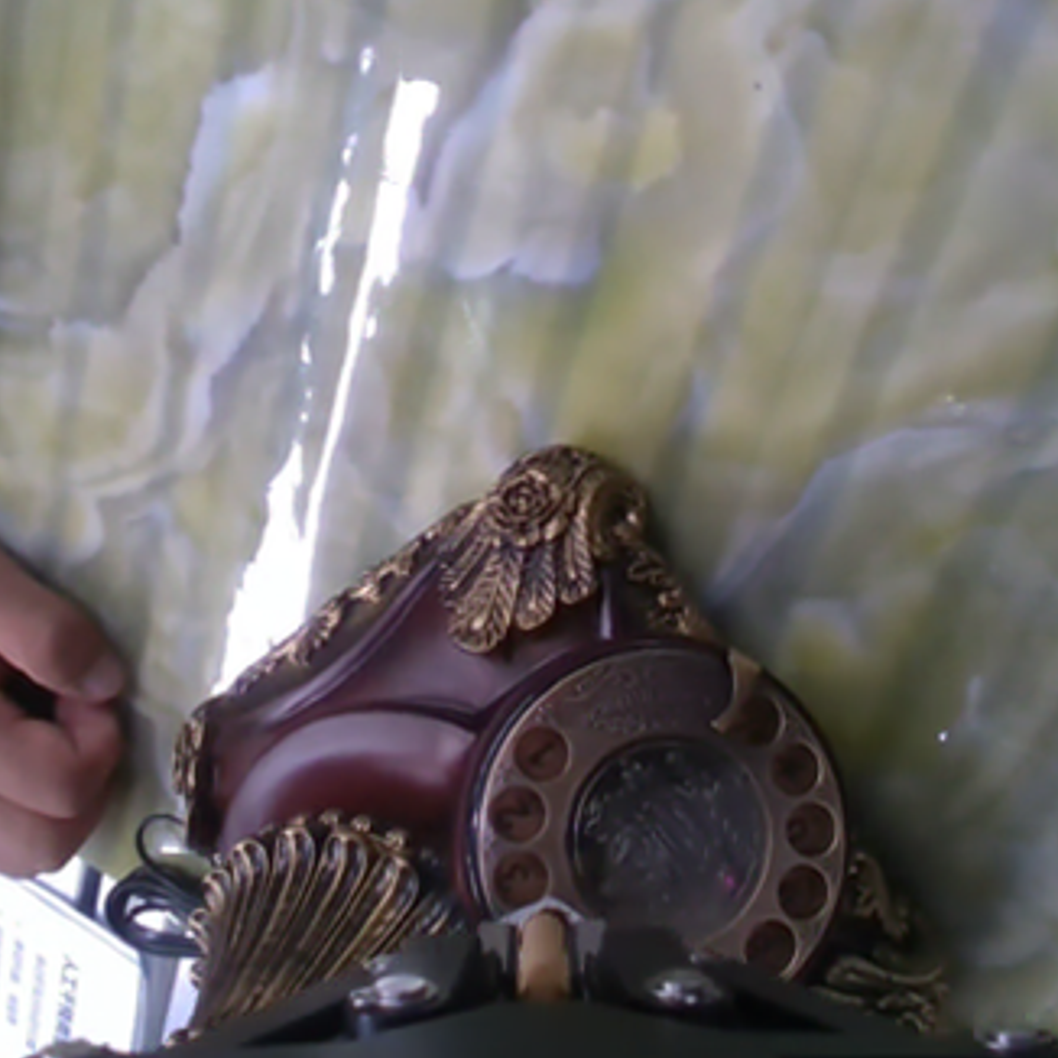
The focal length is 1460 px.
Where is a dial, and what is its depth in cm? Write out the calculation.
Location: (663, 829)
Endpoints: (576, 817), (764, 852)
Apparent span = √((764 - 576)² + (852 - 817)²) = 191 px
Real span ≈ 4.2 cm
Distance = focal length × real span / apparent span = 1460 × 4.2 / 191 = 32.1 cm
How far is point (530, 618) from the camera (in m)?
0.35
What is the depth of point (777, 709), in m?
0.32
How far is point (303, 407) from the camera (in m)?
0.43
